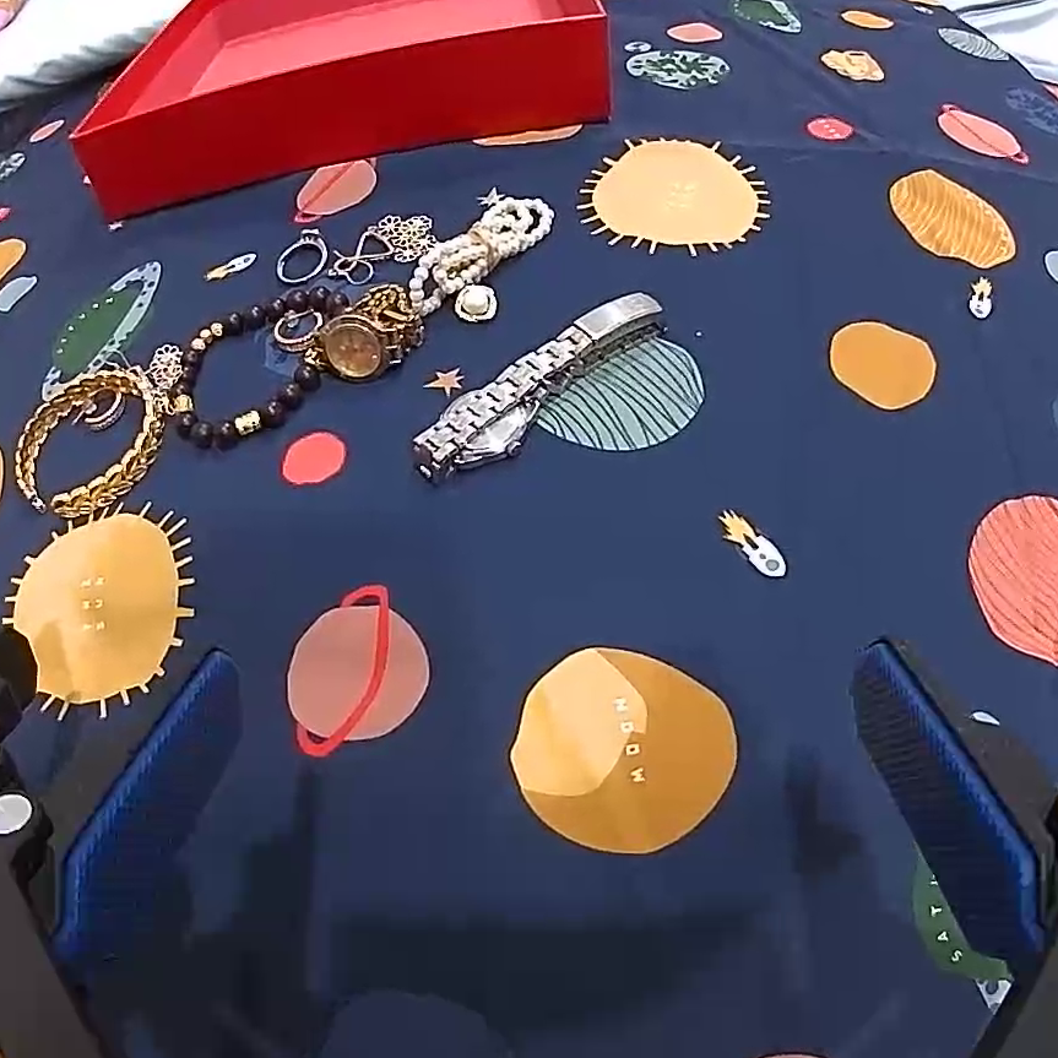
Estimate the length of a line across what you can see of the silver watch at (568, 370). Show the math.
Physical size: about 8.5 cm
Endpoints: (418, 468), (661, 310)
Size in pixels = sqrt((661 - 418)^2 + (468 - 310)^2) = 290 px
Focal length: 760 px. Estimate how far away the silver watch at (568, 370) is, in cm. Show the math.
Distance from the camera = focal length * physical size / size in pixels = 760 * 8.5 / 290 = 22.3 cm
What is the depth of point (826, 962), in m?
0.12
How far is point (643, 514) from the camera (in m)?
0.19
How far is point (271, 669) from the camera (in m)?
0.17
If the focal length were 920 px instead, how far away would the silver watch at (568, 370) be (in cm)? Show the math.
Distance from the camera = focal length * physical size / size in pixels = 920 * 8.5 / 290 = 27.0 cm
